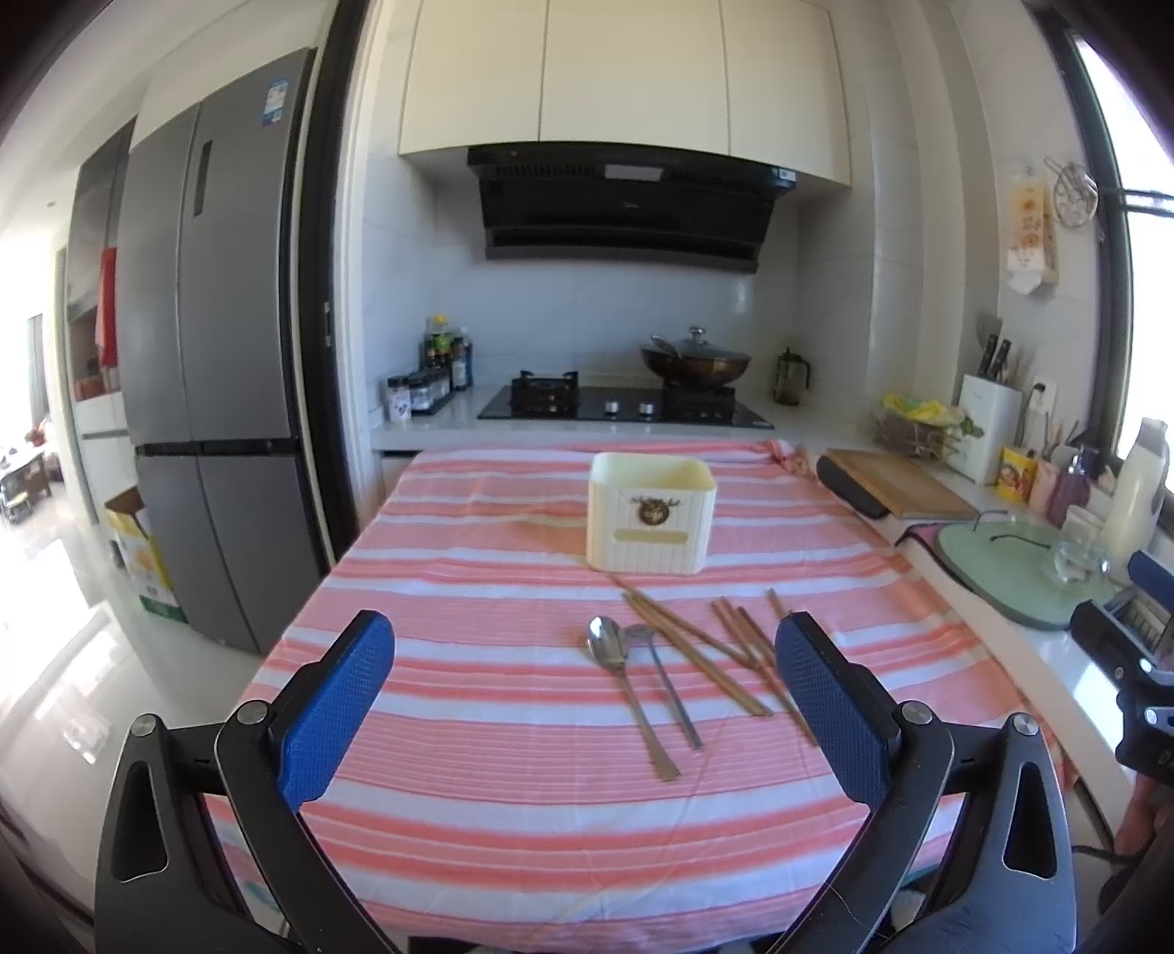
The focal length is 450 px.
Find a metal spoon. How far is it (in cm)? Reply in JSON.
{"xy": [605, 641], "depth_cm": 45.1}
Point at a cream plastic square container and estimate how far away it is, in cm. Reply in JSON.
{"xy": [650, 505], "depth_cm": 55.3}
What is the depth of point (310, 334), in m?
0.827
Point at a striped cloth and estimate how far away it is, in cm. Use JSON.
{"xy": [499, 806], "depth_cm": 27.7}
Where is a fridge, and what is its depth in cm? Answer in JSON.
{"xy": [230, 343], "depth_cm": 83.8}
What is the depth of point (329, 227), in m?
0.737
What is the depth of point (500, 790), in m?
0.292
